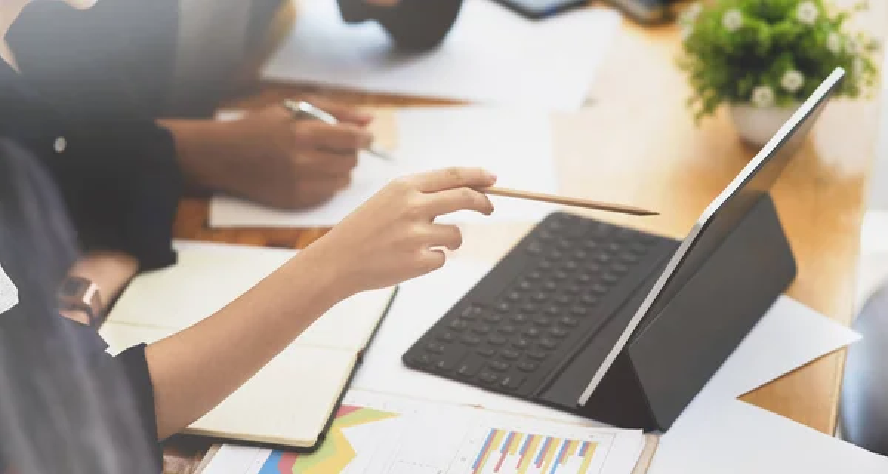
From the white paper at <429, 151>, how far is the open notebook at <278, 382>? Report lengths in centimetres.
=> 36.0cm
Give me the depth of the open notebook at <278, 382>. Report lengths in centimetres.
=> 120.0cm
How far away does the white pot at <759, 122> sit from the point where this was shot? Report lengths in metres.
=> 1.465m
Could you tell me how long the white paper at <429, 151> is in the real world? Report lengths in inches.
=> 12.1in
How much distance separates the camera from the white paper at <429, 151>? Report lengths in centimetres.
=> 149.6cm
